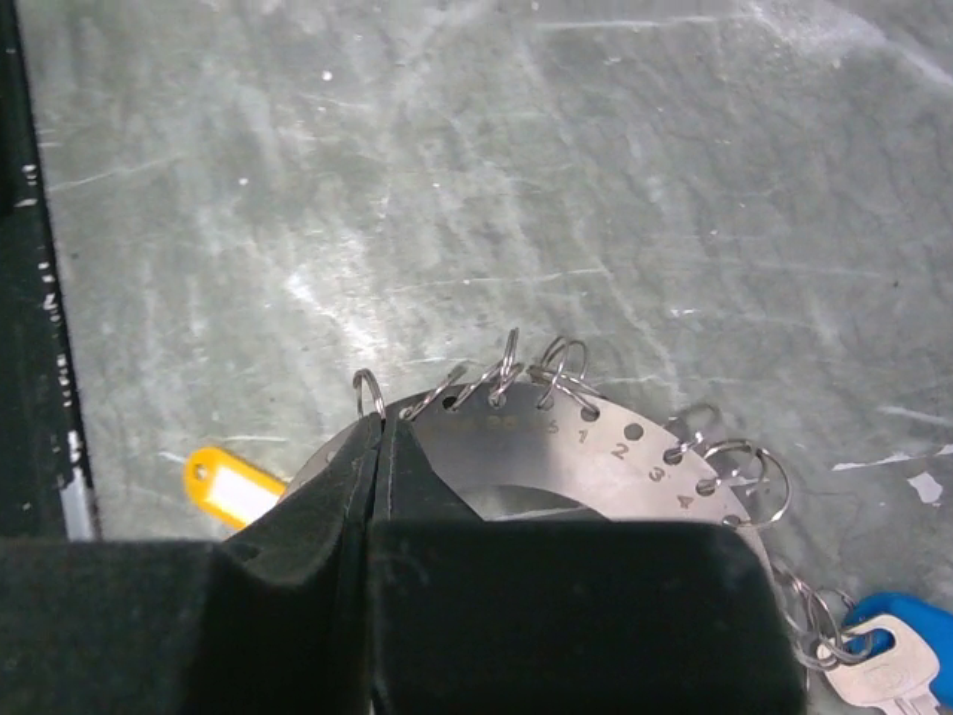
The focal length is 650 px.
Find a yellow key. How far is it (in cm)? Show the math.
Pixel: (234, 487)
Opposite edges: (213, 517), (244, 459)
Size in pixels = sqrt((244 - 213)^2 + (517 - 459)^2) = 66 px
Real size: about 2.3 cm
Distance from the camera = focal length * real size / size in pixels = 650 * 2.3 / 66 = 22.7 cm
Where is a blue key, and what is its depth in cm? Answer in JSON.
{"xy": [944, 660], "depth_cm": 15.5}
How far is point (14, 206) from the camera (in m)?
0.243
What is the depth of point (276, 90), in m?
0.216
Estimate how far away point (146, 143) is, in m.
0.229
